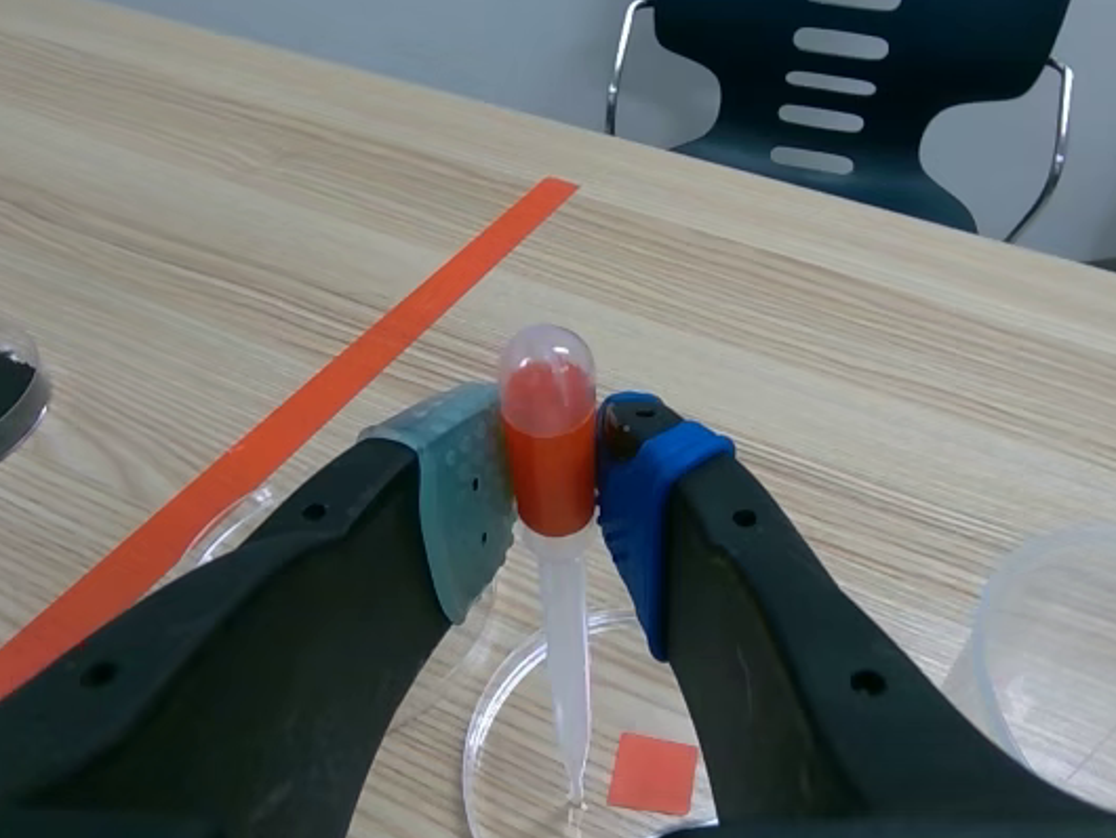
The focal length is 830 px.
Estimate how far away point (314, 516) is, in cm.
8.8
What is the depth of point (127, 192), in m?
0.396
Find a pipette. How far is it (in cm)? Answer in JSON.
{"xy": [546, 369], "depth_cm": 10.9}
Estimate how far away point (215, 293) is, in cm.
34.4
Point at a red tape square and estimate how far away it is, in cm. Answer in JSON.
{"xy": [653, 769], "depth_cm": 21.4}
